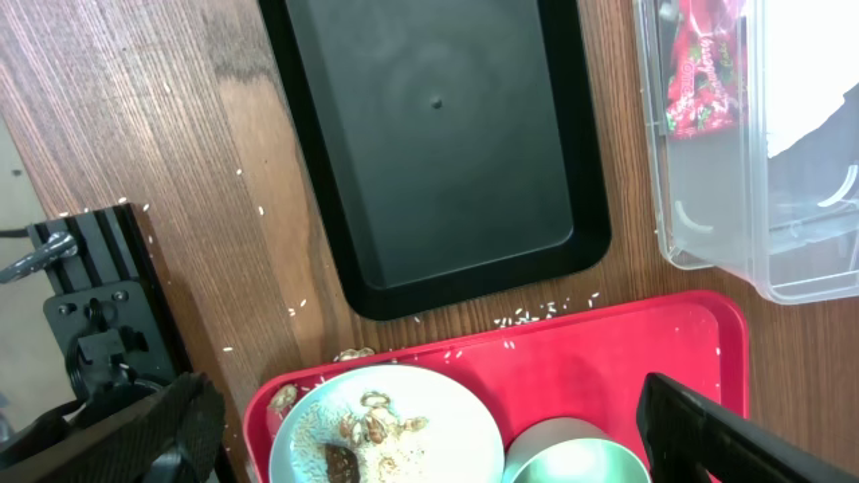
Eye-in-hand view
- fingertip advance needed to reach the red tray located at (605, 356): 0.214m
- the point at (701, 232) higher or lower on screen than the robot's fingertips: higher
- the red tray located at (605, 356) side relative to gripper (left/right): right
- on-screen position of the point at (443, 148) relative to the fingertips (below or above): above
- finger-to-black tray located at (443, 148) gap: 0.245m
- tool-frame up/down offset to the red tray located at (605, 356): 0.174m down
